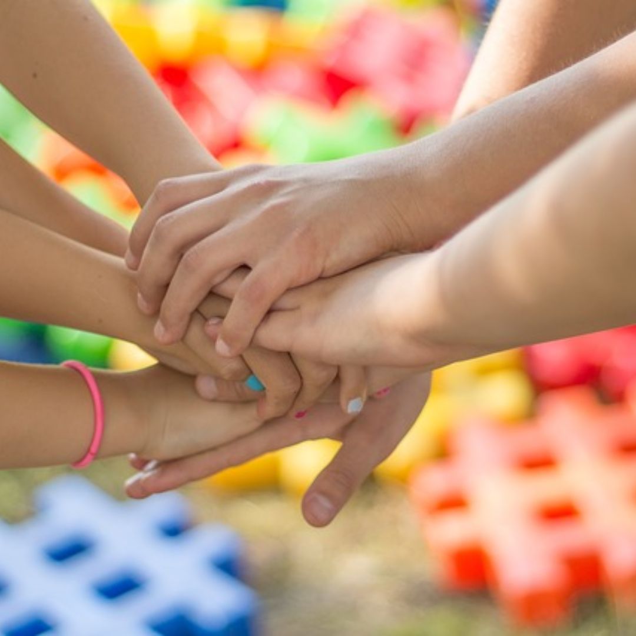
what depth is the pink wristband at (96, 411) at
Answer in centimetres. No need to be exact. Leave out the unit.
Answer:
116
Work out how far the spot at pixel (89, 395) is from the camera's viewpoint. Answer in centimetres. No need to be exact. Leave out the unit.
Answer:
116
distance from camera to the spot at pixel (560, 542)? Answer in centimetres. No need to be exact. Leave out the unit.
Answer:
141
